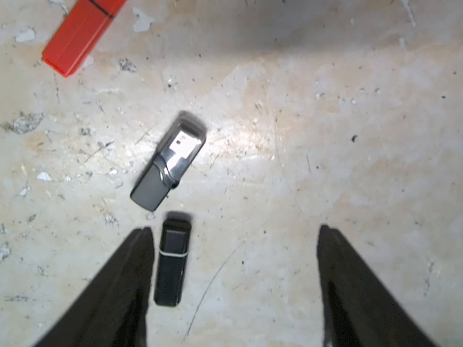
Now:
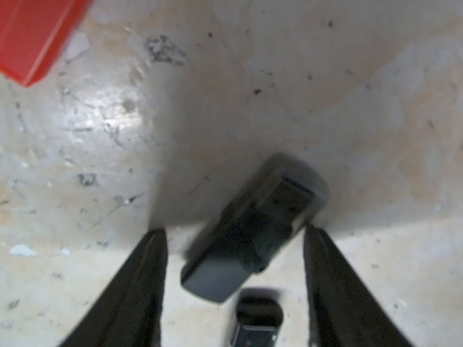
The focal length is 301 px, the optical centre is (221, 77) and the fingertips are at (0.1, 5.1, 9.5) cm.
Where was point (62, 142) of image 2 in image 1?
[75, 109]
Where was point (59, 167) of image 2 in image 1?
[71, 123]
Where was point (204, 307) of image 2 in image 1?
[142, 214]
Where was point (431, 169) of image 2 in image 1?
[263, 132]
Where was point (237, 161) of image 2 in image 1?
[161, 123]
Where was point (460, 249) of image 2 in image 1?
[293, 188]
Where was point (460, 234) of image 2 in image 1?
[290, 177]
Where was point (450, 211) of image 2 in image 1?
[281, 160]
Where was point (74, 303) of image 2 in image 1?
[68, 219]
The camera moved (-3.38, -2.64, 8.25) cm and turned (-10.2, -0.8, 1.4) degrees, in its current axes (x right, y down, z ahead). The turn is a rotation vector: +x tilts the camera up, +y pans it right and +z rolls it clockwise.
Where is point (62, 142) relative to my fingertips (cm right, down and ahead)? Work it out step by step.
Same point in image 1: (75, 109)
Lens distortion: small
Corrected for the turn = (75, 109) rotated by (10.2, 0.8, -1.4) degrees = (81, 59)
Shift in y = 59 - 142 = -83 px
Pixels from centre = 59 - 77 = -18 px
Depth = (focal length * move down - pixels from centre * move ahead) / shift = (301 * (-2.64) - (-18) * 8.25) / (-83) = (-794.64 - (-148.5)) / (-83) = -646.14 / (-83) = 7.8 cm
Right of the camera = (x - centre x) * depth / focal length = (62 - 221) * 7.8 / 301 = -4.1 cm
Down from the camera = (y - centre y) * depth / focal length = (142 - 77) * 7.8 / 301 = 1.7 cm
Offset = (right, down, depth) - fingertips = (-4.1, 1.7, 7.8) - (0.1, 5.1, 9.5) = (-4.2, -3.4, -1.7) cm
Between the fingers? no
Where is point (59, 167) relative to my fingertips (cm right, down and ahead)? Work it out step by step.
Same point in image 1: (71, 123)
Lens distortion: small
Corrected for the turn = (71, 123) rotated by (10.2, 0.8, -1.4) degrees = (78, 72)
Shift in y = 72 - 167 = -95 px
Pixels from centre = 72 - 77 = -5 px
Depth = (focal length * move down - pixels from centre * move ahead) / shift = (301 * (-2.64) - (-5) * 8.25) / (-95) = (-794.64 - (-41.25)) / (-95) = -753.39 / (-95) = 7.9 cm
Right of the camera ≈ -4.3 cm
Down from the camera ≈ 2.2 cm
Offset = (right, down, depth) - fingertips = (-4.3, 2.2, 7.9) - (0.1, 5.1, 9.5) = (-4.4, -2.9, -1.6) cm
Between the fingers? no
